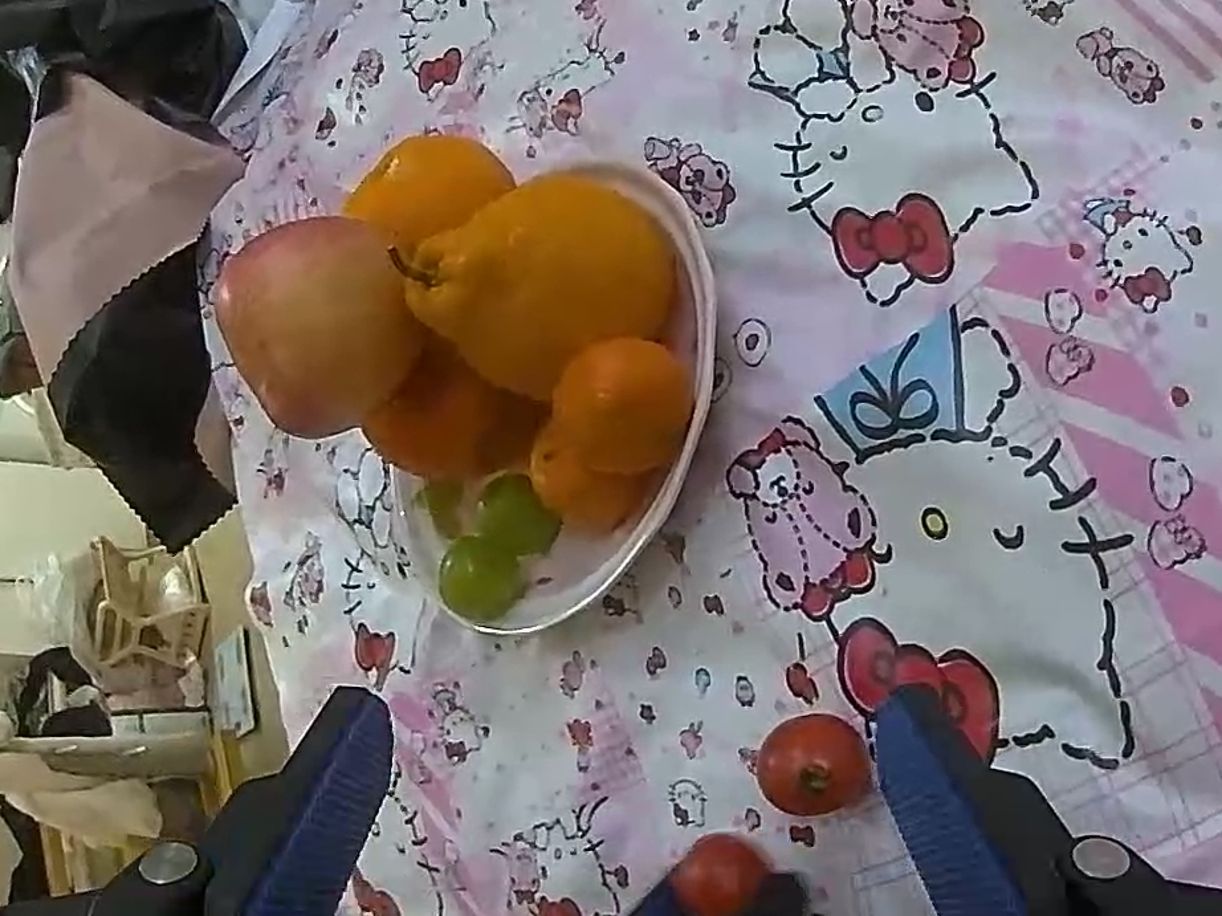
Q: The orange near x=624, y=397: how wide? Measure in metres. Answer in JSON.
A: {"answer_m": 0.045}
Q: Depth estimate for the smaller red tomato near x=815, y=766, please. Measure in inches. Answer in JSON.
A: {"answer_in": 8.4}
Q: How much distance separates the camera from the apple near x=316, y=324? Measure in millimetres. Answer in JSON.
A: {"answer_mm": 252}
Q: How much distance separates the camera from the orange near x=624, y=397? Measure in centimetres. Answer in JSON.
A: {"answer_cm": 25.2}
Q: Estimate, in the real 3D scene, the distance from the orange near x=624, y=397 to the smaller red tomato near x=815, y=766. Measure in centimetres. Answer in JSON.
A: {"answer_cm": 12.4}
